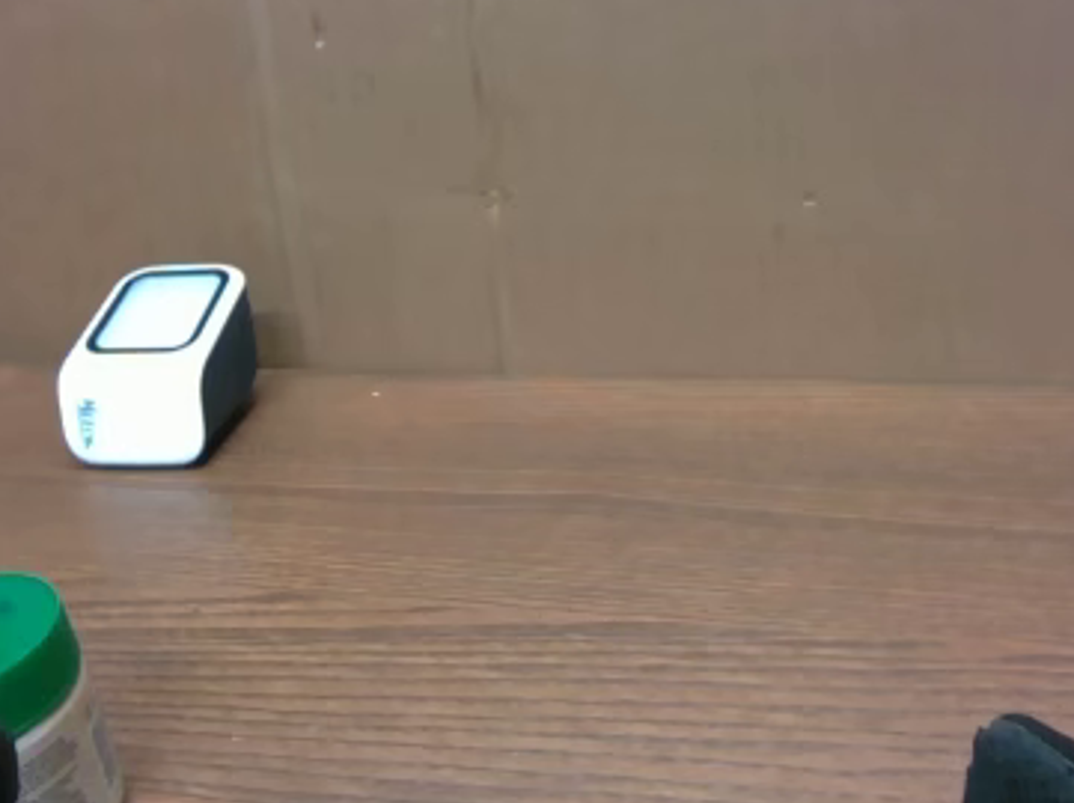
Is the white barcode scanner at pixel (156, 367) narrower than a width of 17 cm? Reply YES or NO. YES.
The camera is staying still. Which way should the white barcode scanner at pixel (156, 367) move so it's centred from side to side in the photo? right
